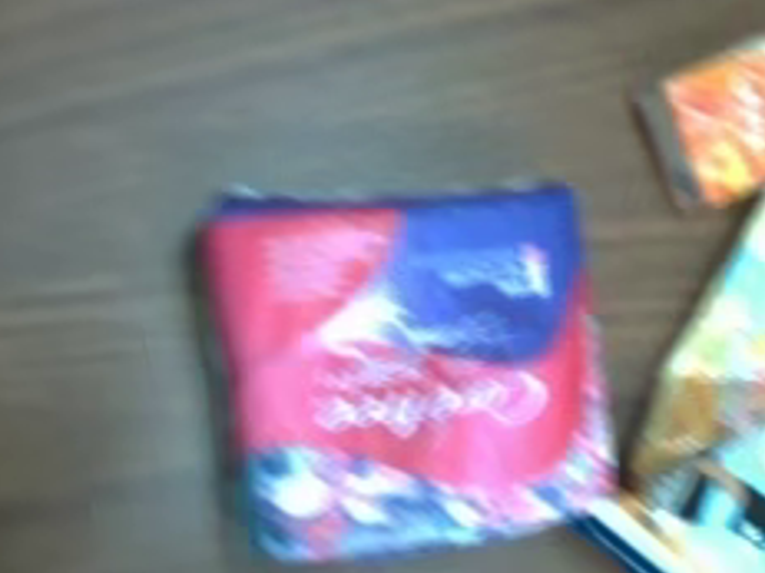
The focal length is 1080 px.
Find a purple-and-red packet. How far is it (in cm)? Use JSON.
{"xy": [405, 312], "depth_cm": 35.8}
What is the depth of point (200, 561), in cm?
39.0
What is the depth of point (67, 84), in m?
0.38
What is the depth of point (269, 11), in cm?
40.4
